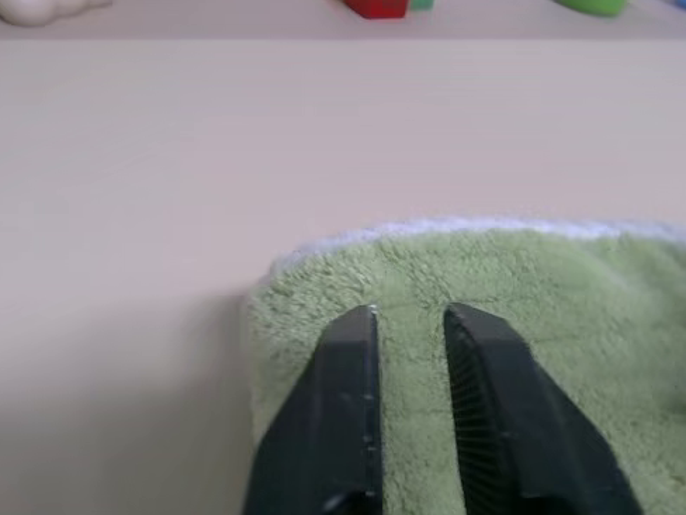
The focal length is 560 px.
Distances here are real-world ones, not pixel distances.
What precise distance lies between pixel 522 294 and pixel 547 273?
0.040ft

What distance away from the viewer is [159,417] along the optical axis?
139mm

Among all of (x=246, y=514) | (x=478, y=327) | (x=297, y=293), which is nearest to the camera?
(x=246, y=514)

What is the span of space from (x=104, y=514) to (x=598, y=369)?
12.9cm

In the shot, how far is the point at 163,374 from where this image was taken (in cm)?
14.9

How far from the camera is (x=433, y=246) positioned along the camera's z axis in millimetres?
160

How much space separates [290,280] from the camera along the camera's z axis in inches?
5.86

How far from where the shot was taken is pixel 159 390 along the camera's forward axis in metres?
0.145

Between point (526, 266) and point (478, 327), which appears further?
point (526, 266)

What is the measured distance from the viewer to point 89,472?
128mm

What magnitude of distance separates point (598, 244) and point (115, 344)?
14.9 centimetres

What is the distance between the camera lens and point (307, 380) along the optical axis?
0.235 ft

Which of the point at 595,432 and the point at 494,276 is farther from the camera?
the point at 494,276

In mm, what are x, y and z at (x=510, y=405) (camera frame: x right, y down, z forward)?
(20, 18, 66)

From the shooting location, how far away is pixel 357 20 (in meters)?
0.416

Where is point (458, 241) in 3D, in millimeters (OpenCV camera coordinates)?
(35, -5, 165)

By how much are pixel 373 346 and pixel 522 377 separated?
2.1cm

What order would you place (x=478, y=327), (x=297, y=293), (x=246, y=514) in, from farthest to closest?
(x=297, y=293)
(x=478, y=327)
(x=246, y=514)

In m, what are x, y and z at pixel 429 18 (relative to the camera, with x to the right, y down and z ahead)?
(0.067, -0.185, 0.432)

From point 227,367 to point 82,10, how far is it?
13.08 inches

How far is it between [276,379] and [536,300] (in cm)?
7.8

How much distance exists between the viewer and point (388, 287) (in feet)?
0.484
